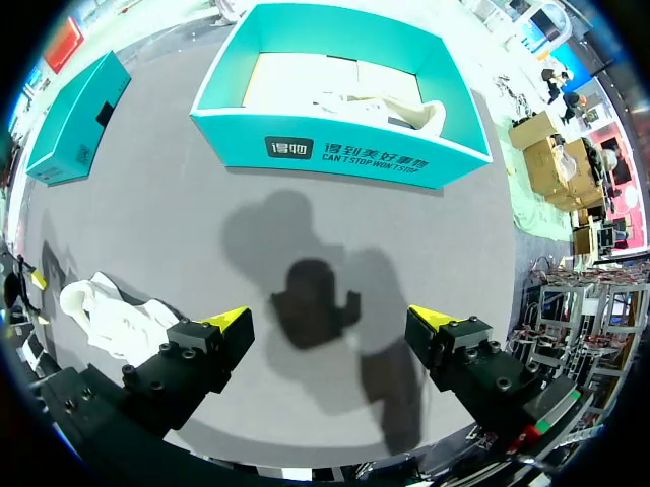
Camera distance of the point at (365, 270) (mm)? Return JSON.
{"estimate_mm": 314}
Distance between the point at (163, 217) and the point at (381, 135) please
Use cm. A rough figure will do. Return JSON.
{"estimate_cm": 34}
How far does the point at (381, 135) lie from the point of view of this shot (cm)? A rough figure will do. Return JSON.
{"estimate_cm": 20}
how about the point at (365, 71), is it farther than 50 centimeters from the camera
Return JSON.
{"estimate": false}
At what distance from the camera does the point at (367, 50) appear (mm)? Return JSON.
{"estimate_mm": 321}
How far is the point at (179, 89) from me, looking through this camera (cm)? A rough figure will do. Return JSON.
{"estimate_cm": 30}
